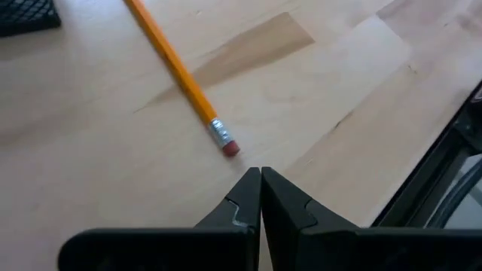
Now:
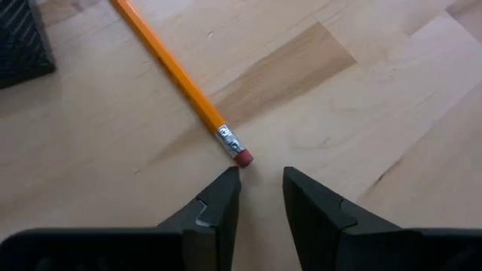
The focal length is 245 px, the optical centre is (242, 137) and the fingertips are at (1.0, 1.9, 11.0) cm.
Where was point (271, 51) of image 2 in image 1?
[248, 29]
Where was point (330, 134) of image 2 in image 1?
[296, 92]
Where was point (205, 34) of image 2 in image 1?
[193, 12]
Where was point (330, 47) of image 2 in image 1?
[295, 30]
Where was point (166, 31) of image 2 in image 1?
[158, 8]
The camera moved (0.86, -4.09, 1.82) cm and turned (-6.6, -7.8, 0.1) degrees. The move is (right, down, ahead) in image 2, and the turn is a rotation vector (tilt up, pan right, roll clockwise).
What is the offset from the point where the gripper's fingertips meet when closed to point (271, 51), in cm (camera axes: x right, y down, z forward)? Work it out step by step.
In image 1: (248, 29)
Lens distortion: small
With the camera's turn undone = (248, 29) rotated by (6.6, 7.8, -0.1) degrees = (283, -8)
Parallax in y = -8 - 51 = -59 px
Pixels from centre = -8 - 137 = -145 px
Depth = (focal length * move down - pixels from centre * move ahead) / parallax = (245 * (-4.09) - (-145) * 1.82) / (-59) = (-1002.05 - (-263.9)) / (-59) = -738.15 / (-59) = 12.5 cm
Right of the camera = (x - centre x) * depth / focal length = (271 - 242) * 12.5 / 245 = 1.5 cm
Down from the camera = (y - centre y) * depth / focal length = (51 - 137) * 12.5 / 245 = -4.4 cm
Offset = (right, down, depth) - fingertips = (1.5, -4.4, 12.5) - (1.0, 1.9, 11.0) = (0.5, -6.3, 1.5) cm
Between the fingers? no
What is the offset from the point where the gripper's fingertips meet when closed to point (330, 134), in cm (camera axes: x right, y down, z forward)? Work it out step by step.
In image 1: (296, 92)
Lens distortion: small
With the camera's turn undone = (296, 92) rotated by (6.6, 7.8, -0.1) degrees = (334, 59)
Parallax in y = 59 - 134 = -75 px
Pixels from centre = 59 - 137 = -78 px
Depth = (focal length * move down - pixels from centre * move ahead) / parallax = (245 * (-4.09) - (-78) * 1.82) / (-75) = (-1002.05 - (-141.96)) / (-75) = -860.09 / (-75) = 11.5 cm
Right of the camera = (x - centre x) * depth / focal length = (330 - 242) * 11.5 / 245 = 4.1 cm
Down from the camera = (y - centre y) * depth / focal length = (134 - 137) * 11.5 / 245 = -0.1 cm
Offset = (right, down, depth) - fingertips = (4.1, -0.1, 11.5) - (1.0, 1.9, 11.0) = (3.1, -2.0, 0.5) cm
Between the fingers? maybe
